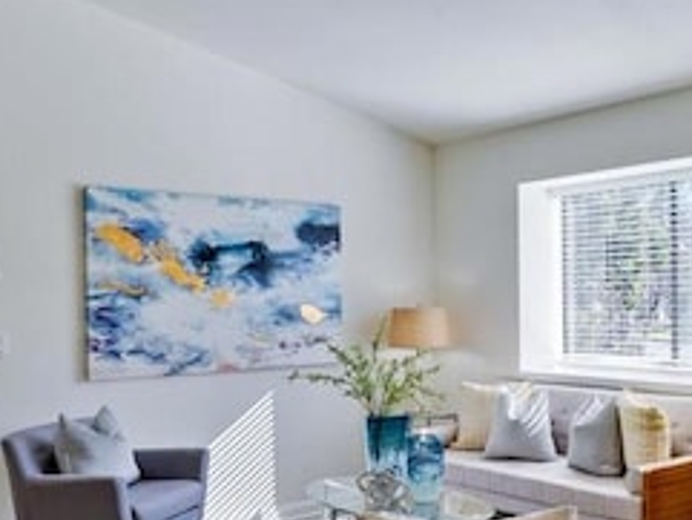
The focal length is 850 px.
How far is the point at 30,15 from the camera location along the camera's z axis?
477 centimetres

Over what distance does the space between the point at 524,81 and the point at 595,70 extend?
1.53 feet

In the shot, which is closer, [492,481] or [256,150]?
[492,481]

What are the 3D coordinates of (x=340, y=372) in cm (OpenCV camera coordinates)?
(1, 72, 559)

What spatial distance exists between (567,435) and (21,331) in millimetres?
2894

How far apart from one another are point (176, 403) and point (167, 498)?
99 cm

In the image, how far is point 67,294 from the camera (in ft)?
15.9

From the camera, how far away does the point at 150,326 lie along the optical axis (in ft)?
16.4

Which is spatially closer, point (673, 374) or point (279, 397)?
point (673, 374)

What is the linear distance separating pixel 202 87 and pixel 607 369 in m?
2.92

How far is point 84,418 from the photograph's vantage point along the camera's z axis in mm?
4770

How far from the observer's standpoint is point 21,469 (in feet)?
13.4

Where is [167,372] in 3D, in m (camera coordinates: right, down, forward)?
(-0.93, 0.62, 5.02)

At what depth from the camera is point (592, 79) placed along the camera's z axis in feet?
14.5

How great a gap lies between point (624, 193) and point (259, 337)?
2373 millimetres

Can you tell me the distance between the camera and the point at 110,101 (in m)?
4.96

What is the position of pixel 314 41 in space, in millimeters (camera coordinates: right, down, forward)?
(-127, -1174, 4738)

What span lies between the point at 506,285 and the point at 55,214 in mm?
2634

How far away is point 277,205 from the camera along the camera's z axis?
541 cm

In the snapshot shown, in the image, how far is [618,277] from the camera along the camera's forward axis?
5.00 meters
